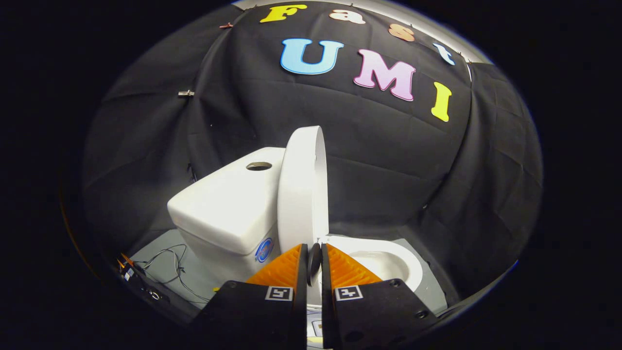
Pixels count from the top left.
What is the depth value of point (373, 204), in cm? 97.3 cm
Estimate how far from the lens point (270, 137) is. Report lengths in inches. 30.8 in
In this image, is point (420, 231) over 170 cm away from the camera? no
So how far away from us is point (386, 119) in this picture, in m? 0.723 m
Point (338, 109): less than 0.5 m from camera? no
